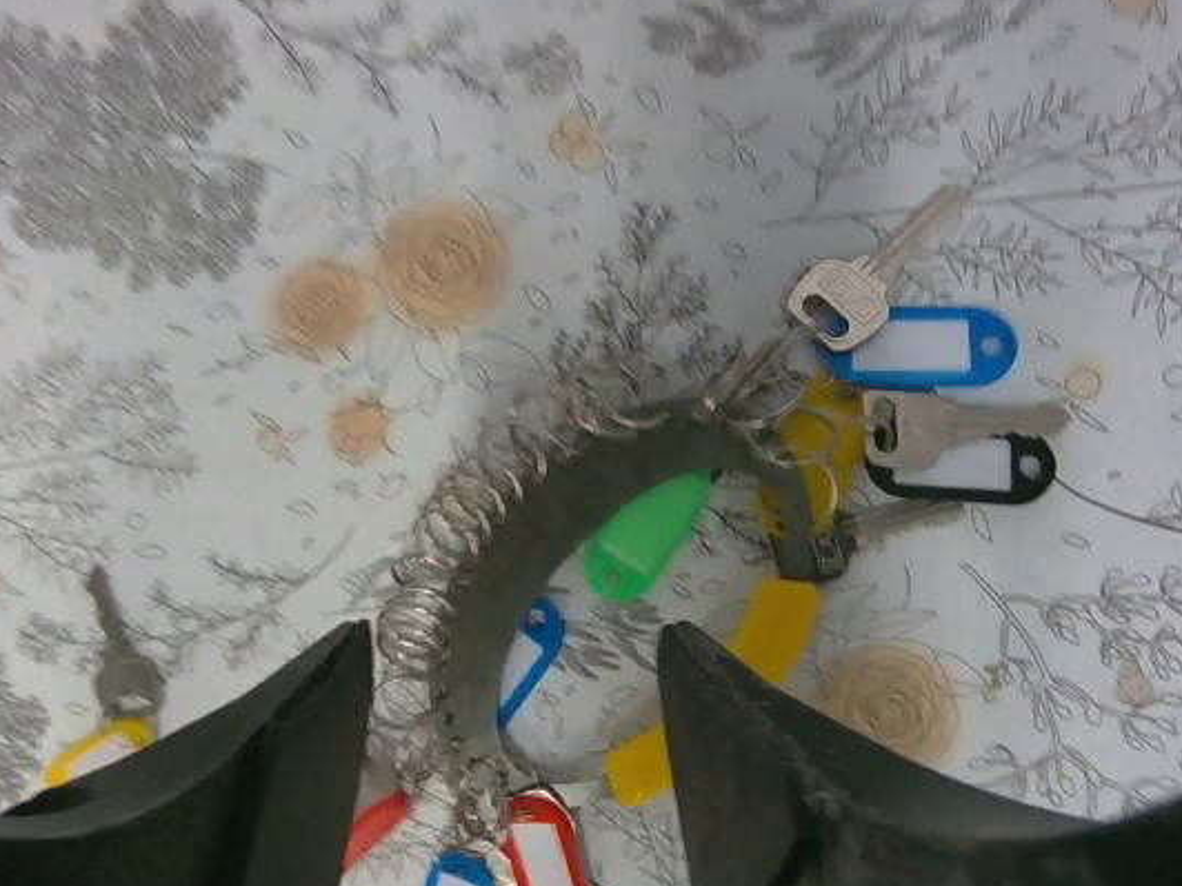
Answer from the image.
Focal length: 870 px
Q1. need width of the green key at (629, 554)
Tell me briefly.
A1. The green key at (629, 554) is approximately 1.9 centimeters in width.

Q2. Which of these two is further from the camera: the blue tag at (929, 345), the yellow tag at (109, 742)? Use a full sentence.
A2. Depth comparison of the blue tag at (929, 345) and the yellow tag at (109, 742): the farther is the yellow tag.

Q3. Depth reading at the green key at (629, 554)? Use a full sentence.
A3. The green key at (629, 554) is at a depth of 25.1 centimeters.

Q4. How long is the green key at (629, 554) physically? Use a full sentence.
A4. The estimate for the length of the green key at (629, 554) is 4.1 centimeters.

